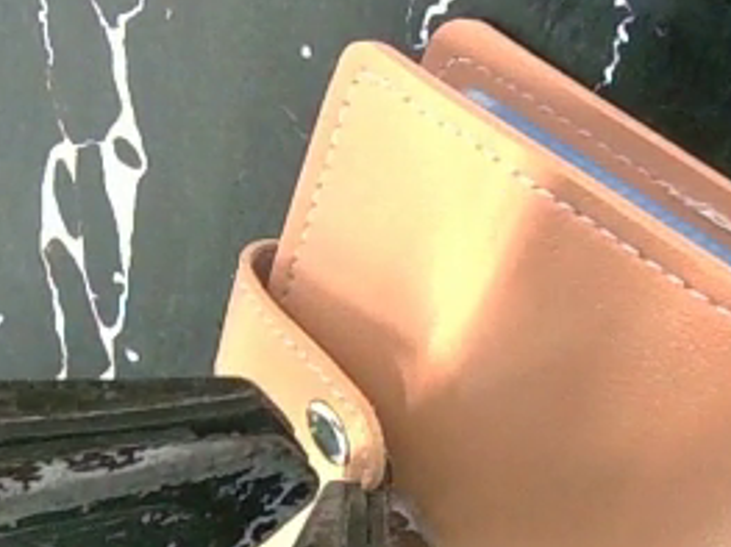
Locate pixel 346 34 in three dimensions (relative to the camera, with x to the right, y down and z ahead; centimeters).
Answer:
(-0.3, -3.3, 15.7)

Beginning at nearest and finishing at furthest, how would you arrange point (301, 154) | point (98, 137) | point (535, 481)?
point (535, 481) < point (301, 154) < point (98, 137)

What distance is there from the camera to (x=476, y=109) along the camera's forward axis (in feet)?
0.428

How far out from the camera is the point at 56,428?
108mm

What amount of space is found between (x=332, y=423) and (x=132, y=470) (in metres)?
0.041

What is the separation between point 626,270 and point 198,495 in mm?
52

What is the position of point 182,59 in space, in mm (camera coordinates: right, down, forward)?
(-29, -34, 177)

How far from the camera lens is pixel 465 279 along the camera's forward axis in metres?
0.132

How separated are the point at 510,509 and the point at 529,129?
47 mm

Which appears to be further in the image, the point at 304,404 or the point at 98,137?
the point at 98,137

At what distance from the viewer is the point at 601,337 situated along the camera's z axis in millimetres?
122

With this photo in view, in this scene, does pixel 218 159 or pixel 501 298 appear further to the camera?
pixel 218 159

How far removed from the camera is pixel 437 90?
132 mm

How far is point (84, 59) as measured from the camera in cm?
19.0

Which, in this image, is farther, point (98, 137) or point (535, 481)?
point (98, 137)

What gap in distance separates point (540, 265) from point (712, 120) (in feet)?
0.088

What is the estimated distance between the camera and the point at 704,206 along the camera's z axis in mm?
124

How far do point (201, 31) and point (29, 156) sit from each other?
51mm

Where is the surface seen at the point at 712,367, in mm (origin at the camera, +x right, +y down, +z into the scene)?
(37, 10, 115)

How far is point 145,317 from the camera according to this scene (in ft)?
0.644

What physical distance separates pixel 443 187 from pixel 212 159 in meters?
0.057

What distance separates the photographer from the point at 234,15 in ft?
0.551

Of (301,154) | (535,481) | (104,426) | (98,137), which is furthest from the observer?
(98,137)
